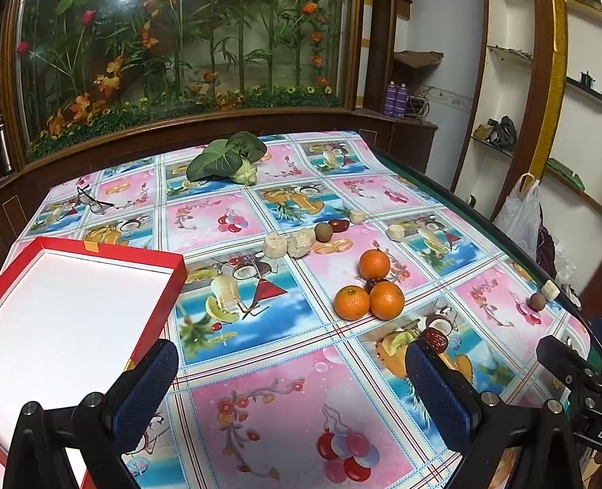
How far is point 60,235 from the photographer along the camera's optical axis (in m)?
0.295

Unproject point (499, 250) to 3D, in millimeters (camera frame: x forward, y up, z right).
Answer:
(337, -4, 306)

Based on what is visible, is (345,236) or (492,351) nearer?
(492,351)

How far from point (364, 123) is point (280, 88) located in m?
0.475

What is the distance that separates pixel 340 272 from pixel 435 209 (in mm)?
247

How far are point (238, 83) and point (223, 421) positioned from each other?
1312 mm

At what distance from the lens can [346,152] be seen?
562 millimetres

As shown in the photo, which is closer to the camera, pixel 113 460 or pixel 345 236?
pixel 113 460

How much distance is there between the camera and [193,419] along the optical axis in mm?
144

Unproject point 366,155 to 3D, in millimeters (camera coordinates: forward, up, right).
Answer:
(574, 201, 146)

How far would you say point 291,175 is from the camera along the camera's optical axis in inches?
18.62

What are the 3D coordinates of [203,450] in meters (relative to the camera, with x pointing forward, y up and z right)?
(0.127, -0.130, -0.061)

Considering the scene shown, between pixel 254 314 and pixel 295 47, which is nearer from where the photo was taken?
pixel 254 314

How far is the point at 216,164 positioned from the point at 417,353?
1.329 ft

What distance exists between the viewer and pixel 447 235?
0.353m

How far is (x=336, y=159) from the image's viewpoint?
0.544 m

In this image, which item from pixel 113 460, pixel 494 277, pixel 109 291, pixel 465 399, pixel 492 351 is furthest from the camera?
pixel 494 277

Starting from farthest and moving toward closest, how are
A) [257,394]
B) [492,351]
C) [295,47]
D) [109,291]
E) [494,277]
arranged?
[295,47] > [494,277] > [109,291] > [492,351] > [257,394]

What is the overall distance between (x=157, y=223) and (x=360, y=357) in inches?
11.74

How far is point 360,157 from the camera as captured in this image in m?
0.566

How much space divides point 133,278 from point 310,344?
0.186 metres

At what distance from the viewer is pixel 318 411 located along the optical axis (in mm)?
158

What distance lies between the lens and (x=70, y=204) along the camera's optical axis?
363 mm
